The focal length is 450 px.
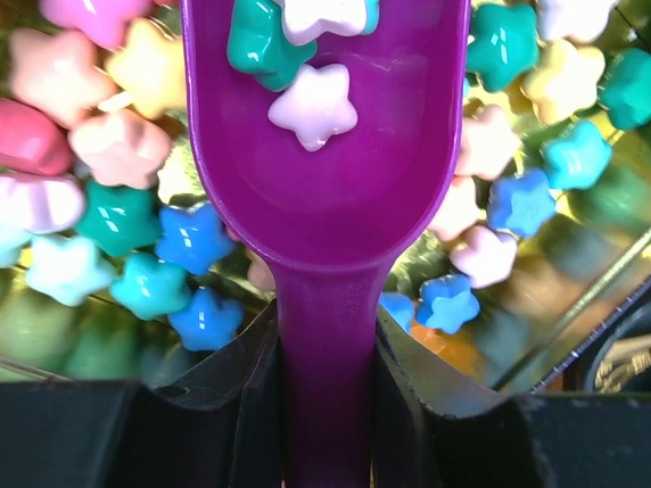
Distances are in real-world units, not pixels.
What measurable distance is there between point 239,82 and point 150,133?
1.22 inches

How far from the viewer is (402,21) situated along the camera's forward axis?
4.02 inches

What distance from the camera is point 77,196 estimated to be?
120 mm

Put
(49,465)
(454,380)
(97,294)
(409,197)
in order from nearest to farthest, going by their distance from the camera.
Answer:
(49,465)
(454,380)
(409,197)
(97,294)

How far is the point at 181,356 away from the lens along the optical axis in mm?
155

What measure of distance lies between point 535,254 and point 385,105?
9.8 centimetres

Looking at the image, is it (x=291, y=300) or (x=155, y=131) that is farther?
(x=155, y=131)

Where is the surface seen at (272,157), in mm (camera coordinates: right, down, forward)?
(-13, -21, 109)

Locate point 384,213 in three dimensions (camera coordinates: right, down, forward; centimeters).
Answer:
(1.4, -0.7, 10.4)

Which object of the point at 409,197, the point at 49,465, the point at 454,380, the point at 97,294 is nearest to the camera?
the point at 49,465

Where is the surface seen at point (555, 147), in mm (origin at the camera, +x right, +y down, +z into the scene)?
(77, -32, 148)

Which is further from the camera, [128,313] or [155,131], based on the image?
[128,313]

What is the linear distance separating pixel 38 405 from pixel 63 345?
0.411ft

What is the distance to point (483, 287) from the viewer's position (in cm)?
17.2

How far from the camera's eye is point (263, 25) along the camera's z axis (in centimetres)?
9.6

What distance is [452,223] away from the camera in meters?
0.15

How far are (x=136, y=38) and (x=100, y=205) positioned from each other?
0.146 feet

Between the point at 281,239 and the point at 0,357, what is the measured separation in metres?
0.10

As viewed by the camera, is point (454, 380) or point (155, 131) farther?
point (155, 131)

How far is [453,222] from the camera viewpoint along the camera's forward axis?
15.1 cm

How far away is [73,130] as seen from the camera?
115 mm

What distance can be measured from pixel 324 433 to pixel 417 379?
1.33 inches

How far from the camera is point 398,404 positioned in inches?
2.71
